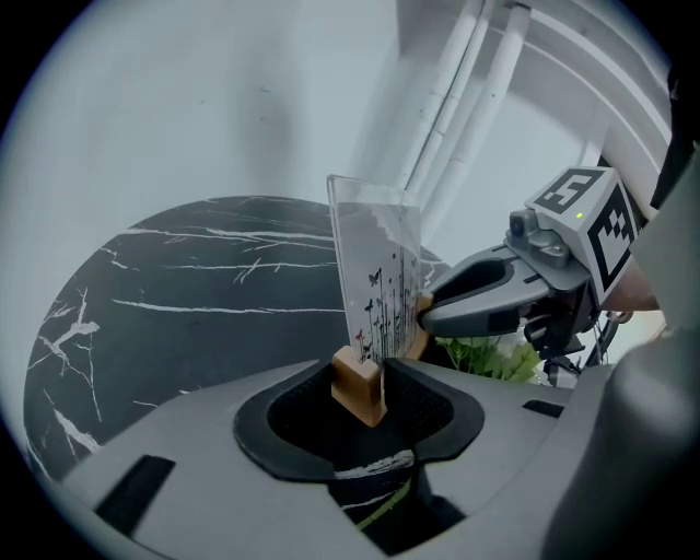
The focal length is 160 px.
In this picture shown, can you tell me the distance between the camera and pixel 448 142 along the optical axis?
45.3 cm

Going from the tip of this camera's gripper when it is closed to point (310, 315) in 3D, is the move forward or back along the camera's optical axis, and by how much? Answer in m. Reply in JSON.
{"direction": "forward", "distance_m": 0.065}

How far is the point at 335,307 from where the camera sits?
0.636 ft

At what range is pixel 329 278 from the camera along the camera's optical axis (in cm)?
23.2

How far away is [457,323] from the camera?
0.110 metres

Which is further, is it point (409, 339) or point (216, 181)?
point (216, 181)

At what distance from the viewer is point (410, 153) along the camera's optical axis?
0.514 meters

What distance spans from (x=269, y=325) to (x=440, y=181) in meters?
0.696

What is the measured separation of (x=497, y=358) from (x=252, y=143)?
0.645 m

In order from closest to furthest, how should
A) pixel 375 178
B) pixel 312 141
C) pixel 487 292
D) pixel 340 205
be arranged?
pixel 340 205 → pixel 487 292 → pixel 312 141 → pixel 375 178

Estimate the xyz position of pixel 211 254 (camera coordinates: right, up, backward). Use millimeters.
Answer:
(-199, 36, -192)

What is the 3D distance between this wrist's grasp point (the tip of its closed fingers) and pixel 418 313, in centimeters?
6.1

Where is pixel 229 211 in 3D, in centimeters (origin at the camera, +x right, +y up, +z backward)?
(-26.6, 14.7, -29.4)

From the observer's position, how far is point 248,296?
0.166 metres

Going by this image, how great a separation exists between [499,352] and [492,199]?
2.452 feet

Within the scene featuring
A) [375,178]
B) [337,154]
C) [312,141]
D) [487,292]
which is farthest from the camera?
[375,178]

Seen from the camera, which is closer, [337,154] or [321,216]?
[321,216]

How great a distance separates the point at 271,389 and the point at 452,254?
86.5cm

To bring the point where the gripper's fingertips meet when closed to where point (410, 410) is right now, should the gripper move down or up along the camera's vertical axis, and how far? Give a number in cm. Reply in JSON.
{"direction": "down", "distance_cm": 1.9}

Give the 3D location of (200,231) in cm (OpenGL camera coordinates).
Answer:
(-26.0, 8.3, -21.9)

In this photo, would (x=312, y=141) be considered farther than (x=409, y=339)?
Yes

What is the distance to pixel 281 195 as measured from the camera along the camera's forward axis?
0.500 m

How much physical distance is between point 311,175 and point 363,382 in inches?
26.57

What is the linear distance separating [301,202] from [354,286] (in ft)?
1.482

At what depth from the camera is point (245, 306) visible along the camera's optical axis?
0.512 feet

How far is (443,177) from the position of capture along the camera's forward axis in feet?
1.676

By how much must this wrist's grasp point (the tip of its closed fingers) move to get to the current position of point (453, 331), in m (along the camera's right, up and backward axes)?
(0.071, 0.012, -0.005)
